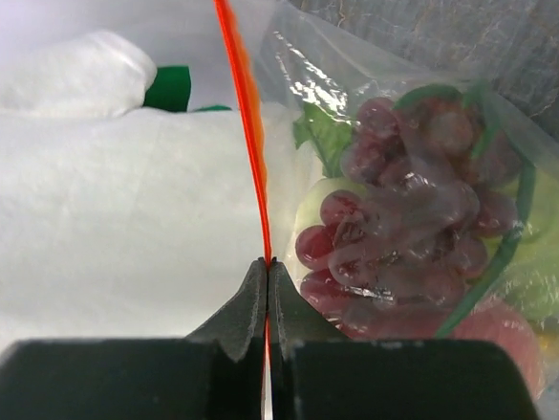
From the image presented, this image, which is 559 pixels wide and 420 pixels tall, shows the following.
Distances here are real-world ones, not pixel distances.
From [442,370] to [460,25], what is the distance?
332 mm

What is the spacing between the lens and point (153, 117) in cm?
33.0

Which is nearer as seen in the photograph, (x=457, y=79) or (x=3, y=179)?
(x=3, y=179)

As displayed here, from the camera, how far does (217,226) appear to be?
374 millimetres

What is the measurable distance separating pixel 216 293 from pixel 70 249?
0.130 m

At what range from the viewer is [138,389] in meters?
0.032

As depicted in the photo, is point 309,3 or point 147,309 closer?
point 147,309

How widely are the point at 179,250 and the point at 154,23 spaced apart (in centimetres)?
25.1

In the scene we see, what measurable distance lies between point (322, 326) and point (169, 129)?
0.288 metres

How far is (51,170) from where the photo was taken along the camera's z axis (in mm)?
293

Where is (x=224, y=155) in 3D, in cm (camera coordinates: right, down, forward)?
(-5.4, -5.3, 36.5)

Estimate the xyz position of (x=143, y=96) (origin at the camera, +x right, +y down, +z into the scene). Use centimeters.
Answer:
(-12.2, -10.2, 33.3)

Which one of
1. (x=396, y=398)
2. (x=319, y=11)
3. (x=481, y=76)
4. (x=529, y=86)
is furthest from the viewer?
(x=319, y=11)

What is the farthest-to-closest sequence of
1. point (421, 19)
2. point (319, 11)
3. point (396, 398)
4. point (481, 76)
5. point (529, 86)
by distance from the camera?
point (319, 11), point (421, 19), point (481, 76), point (529, 86), point (396, 398)

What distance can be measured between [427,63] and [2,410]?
1.177 ft

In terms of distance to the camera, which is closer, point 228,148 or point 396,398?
point 396,398

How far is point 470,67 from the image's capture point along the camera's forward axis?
0.295 meters

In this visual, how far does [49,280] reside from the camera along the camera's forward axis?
11.40 inches

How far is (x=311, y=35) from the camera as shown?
16.58 inches

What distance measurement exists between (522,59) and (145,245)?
0.331 metres

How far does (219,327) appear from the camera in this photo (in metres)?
0.083

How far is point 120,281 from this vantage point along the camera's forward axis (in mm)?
312

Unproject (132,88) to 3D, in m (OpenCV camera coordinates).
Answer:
(-0.129, -0.106, 0.326)
